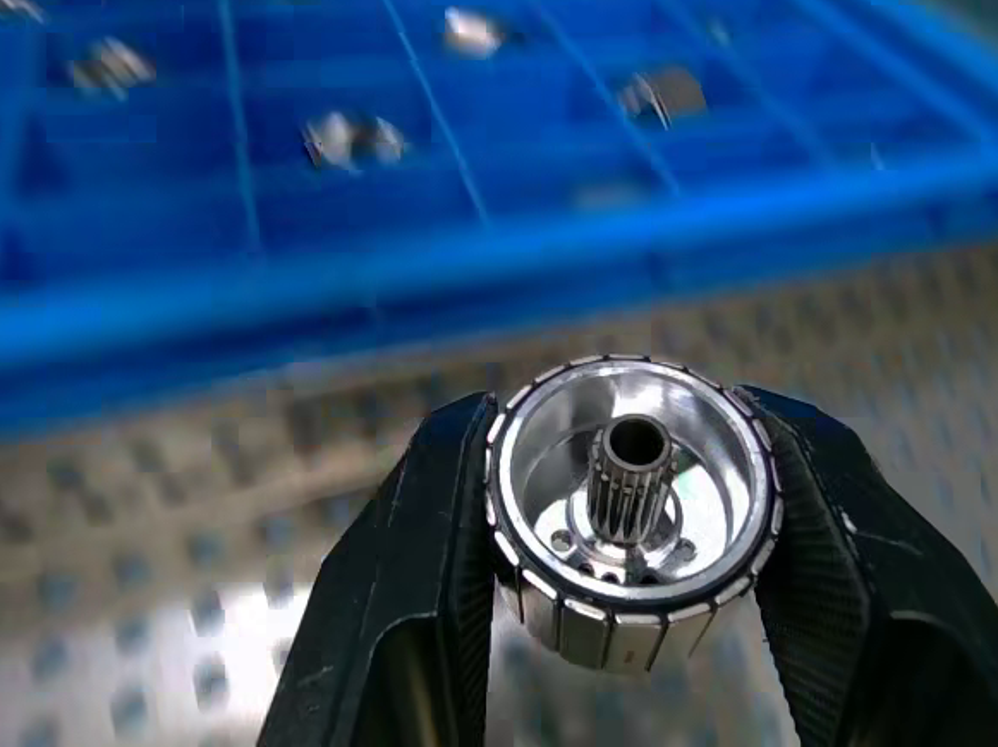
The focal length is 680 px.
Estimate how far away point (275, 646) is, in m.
0.13
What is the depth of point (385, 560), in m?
0.06
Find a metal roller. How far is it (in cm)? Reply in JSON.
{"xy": [631, 509], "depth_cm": 7.7}
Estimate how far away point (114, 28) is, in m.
0.22
